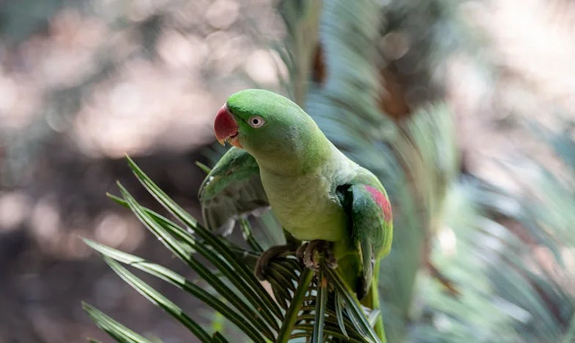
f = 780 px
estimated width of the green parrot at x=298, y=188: 4.1 inches
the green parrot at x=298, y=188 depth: 21.4 inches
